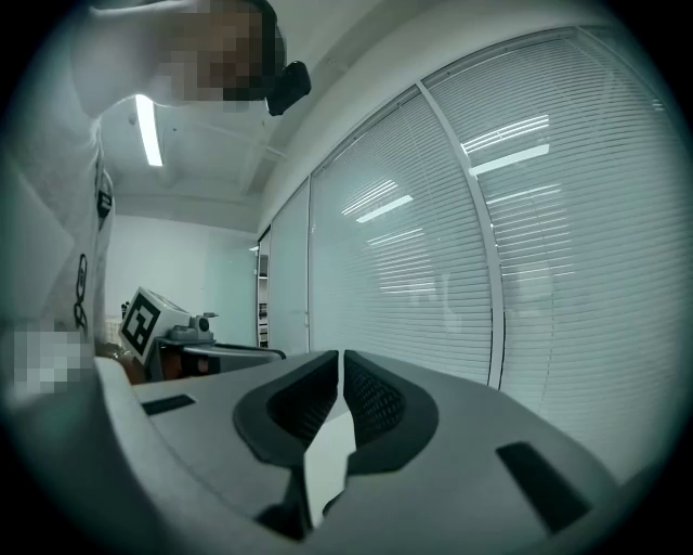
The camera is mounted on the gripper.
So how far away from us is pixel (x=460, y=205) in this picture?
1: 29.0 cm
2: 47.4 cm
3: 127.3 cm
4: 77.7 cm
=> 2
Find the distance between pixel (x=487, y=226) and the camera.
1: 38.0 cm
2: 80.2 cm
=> 1
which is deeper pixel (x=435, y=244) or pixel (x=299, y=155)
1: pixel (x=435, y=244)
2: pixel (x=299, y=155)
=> 2
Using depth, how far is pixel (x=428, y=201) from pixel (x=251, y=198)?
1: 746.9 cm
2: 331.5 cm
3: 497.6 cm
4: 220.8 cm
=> 2
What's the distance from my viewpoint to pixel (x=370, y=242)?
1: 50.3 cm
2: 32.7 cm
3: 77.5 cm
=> 3
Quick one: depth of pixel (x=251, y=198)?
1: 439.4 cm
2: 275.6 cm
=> 2
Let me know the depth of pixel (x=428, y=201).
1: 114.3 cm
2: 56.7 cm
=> 2
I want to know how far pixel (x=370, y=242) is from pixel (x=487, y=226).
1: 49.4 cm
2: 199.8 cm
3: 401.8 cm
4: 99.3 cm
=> 1
